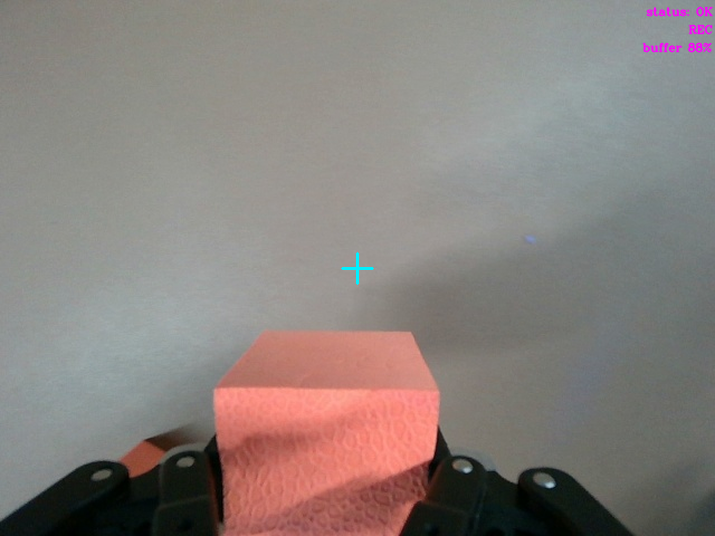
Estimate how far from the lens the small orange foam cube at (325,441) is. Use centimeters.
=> 11.5 cm
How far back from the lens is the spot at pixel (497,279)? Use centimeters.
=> 28.1 cm
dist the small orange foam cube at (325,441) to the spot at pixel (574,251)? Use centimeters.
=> 22.8 cm
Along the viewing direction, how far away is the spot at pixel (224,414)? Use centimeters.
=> 11.4 cm
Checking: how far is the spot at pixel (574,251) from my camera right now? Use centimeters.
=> 27.9 cm
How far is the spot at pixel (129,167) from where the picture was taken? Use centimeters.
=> 28.1 cm
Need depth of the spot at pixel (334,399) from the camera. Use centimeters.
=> 11.4 cm
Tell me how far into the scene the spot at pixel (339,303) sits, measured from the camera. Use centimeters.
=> 28.3 cm
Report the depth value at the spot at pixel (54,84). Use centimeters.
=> 27.9 cm
